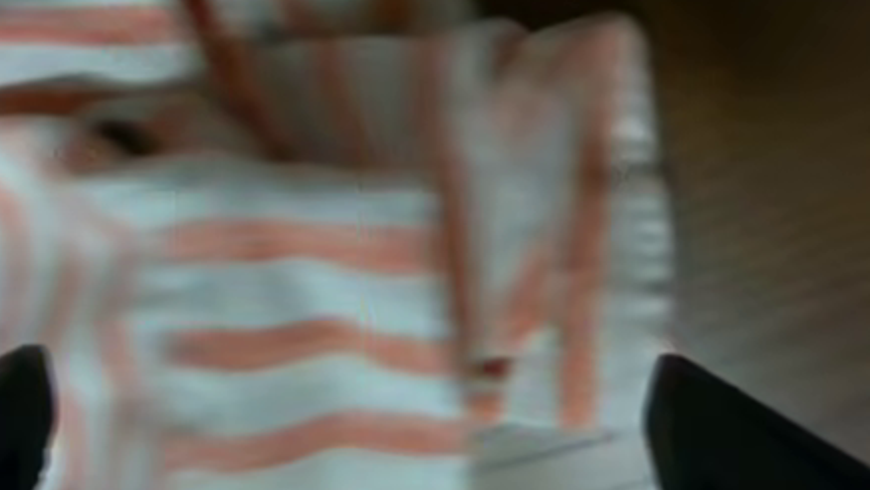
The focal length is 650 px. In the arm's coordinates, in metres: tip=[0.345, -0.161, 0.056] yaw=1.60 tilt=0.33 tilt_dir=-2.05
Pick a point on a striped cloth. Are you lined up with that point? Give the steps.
Striped cloth: pixel (331, 275)
Where the gripper would land: (432, 241)
Error right in the picture ≈ -0.018 m
Error up in the picture ≈ -0.002 m
Picture right, in the arm's axes = (cos(yaw), sin(yaw)) = (cos(1.60), sin(1.60)) = (-0.029, 1.000)
Picture up, in the arm's axes = (-sin(yaw), cos(yaw)) = (-1.000, -0.029)
Move = error right × picture right + error up × picture up = -0.018 × (-0.029, 1.000) + (-0.002) × (-1.000, -0.029) = (0.003, -0.018) m
Goal = tip + move = (0.345, -0.161) + (0.003, -0.018) = (0.348, -0.179) m
Distance to move = √(0.003² + (-0.018)²) = 0.018 m
Lined up (within 0.02 m)? 0.018 < 0.02, so yes
